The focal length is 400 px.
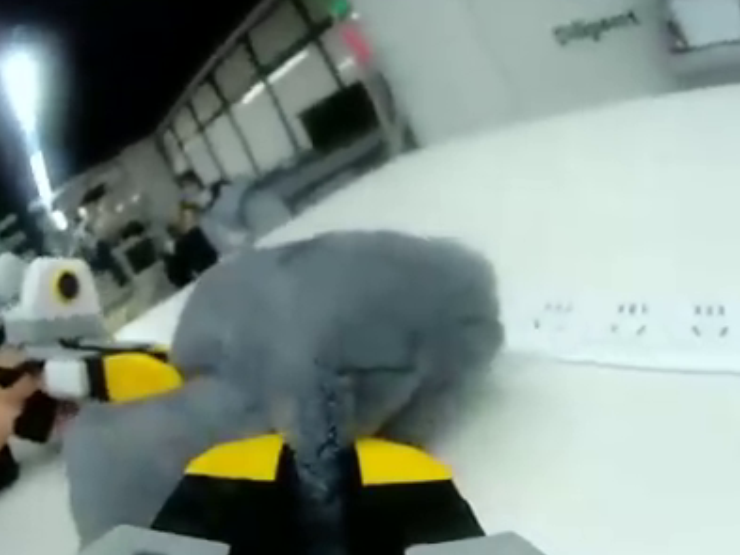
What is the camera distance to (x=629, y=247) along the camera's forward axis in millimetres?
214

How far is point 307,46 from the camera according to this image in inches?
130.76

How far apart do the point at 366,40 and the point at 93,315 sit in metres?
2.579

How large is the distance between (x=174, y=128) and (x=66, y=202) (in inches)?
77.48

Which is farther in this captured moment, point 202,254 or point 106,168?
point 106,168

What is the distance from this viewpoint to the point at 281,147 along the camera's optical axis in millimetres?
4280

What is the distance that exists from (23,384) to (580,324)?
0.353m

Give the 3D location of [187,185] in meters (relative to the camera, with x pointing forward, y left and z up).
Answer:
(3.137, 1.568, 0.799)

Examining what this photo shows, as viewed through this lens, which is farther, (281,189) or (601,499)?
(281,189)

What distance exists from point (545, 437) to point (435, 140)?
99.36 inches

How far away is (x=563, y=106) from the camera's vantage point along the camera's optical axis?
1.967 metres

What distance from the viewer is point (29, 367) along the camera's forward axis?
183 mm

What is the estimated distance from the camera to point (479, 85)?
6.997 ft

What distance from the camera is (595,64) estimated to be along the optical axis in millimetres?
1720

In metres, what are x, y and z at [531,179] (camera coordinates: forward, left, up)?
(0.403, -0.179, 0.103)

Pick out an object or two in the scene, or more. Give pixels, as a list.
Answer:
- white power strip [686, 332]
- table [697, 465]

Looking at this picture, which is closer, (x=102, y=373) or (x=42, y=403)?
(x=102, y=373)

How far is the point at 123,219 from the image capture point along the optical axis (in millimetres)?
4141
